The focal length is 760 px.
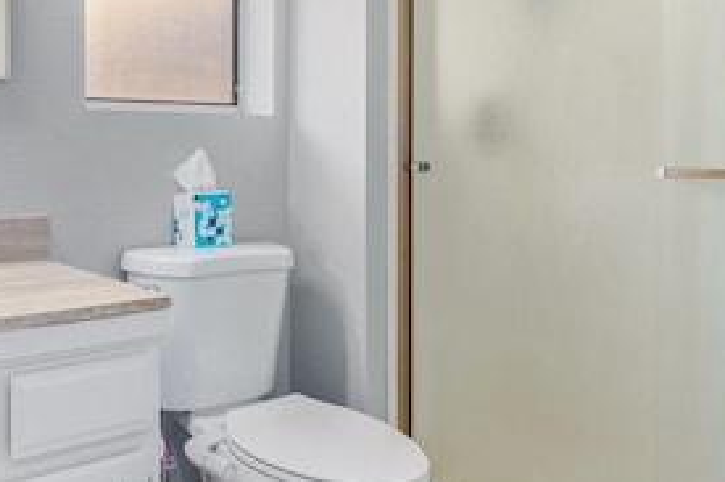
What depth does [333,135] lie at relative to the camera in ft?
6.88

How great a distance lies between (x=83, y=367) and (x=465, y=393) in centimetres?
114

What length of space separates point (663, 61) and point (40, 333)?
1.35 meters

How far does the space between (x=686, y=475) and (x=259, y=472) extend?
2.86 feet

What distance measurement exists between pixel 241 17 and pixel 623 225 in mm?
1207

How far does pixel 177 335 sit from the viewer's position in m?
1.79

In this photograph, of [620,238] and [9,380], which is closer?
[9,380]

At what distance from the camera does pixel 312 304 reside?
2.19 metres

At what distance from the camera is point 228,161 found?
2.07 m

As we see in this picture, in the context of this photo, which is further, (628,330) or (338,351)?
(338,351)

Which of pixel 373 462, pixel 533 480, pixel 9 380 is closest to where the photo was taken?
pixel 9 380

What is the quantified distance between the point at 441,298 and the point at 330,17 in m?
0.82

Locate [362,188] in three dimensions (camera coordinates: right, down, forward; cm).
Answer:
(-1, -15, 205)

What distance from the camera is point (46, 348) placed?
120 centimetres

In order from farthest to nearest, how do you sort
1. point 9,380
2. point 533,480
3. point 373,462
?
point 533,480
point 373,462
point 9,380

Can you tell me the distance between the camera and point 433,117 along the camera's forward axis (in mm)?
2097

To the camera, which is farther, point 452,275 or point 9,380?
point 452,275

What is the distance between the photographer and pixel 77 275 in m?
1.50

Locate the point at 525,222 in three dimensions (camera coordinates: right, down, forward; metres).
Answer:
(0.38, -0.05, 1.96)

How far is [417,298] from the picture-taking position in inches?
85.9

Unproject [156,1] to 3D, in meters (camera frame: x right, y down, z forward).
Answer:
(-0.59, -0.69, 2.06)

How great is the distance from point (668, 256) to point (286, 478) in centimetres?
91

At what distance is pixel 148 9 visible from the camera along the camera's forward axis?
2.05 m
